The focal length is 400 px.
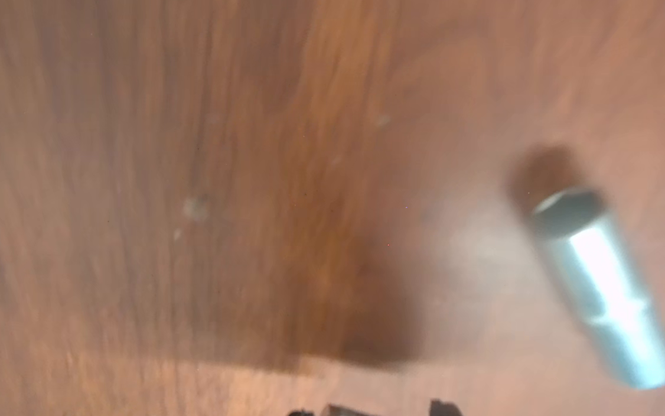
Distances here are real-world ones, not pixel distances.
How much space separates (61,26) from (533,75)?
0.095 metres

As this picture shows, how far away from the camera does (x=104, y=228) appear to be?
10.0 centimetres

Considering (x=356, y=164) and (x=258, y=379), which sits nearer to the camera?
(x=356, y=164)

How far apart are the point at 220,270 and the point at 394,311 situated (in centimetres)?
4.5

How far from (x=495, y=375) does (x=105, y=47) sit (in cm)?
12.2

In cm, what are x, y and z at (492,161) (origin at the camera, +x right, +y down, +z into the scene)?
(3.7, -1.0, 8.7)

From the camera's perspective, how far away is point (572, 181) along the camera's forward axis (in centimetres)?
8.7

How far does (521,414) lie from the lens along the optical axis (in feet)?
0.387

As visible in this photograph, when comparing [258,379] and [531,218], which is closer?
[531,218]

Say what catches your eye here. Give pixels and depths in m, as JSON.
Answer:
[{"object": "long socket", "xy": [602, 283], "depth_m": 0.078}, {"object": "desktop", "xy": [123, 75], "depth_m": 0.085}]

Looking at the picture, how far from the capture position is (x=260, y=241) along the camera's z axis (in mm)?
99

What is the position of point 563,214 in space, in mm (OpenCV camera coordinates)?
(50, 1, 80)

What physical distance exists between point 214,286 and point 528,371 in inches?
3.54

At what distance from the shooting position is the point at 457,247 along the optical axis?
9.6 centimetres

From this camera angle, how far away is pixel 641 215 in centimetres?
8.9

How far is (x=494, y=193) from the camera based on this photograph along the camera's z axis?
0.090 meters

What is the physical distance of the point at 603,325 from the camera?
0.083 meters
